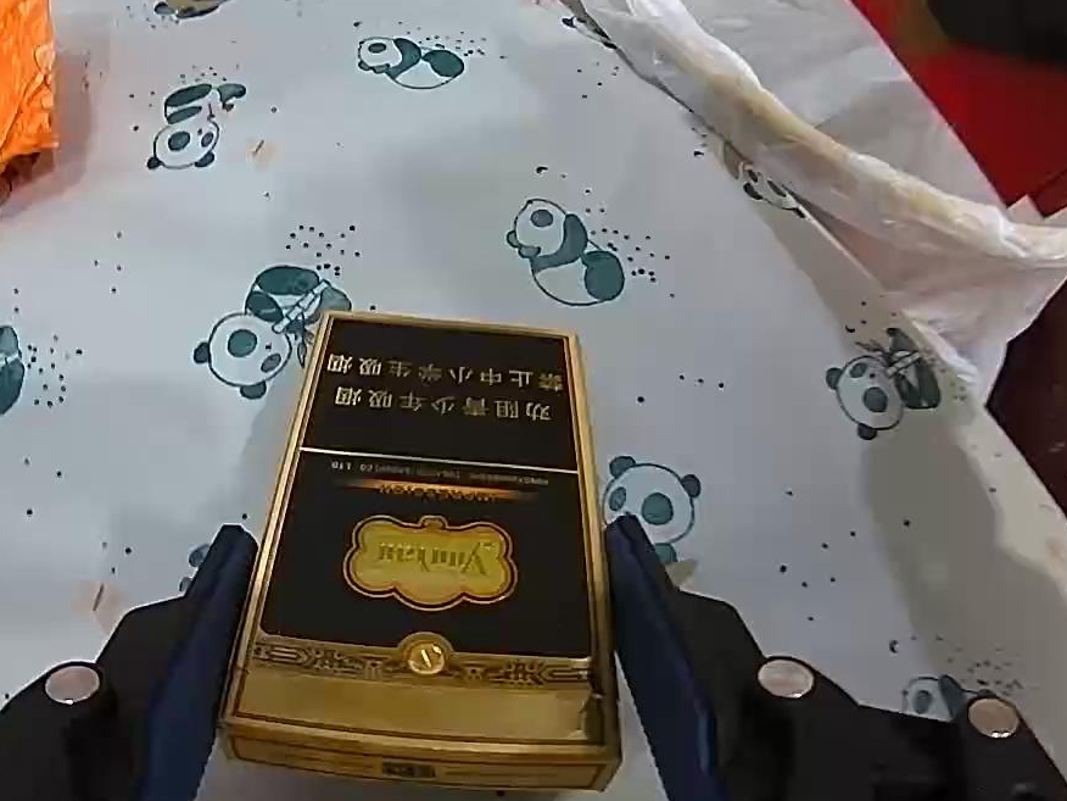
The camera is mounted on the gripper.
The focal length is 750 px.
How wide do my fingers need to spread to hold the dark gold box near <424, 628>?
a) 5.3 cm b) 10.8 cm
a
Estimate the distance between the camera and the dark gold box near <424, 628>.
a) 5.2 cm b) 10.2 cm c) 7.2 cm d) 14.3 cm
b
